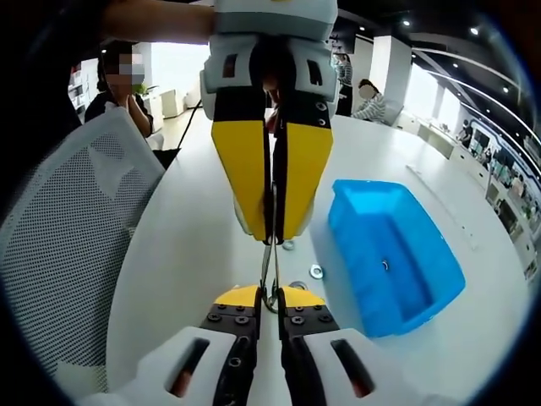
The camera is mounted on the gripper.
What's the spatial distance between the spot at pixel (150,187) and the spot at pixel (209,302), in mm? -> 227 mm
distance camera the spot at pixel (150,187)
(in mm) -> 253 mm
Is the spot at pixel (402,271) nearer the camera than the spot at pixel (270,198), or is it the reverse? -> The spot at pixel (270,198)
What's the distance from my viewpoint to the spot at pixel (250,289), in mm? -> 101 mm
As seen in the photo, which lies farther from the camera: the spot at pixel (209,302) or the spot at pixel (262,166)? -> The spot at pixel (209,302)
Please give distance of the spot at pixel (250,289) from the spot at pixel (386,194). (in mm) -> 208 mm
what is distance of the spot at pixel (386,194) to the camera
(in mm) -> 205 mm
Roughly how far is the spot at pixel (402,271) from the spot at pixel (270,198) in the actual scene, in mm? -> 195 mm
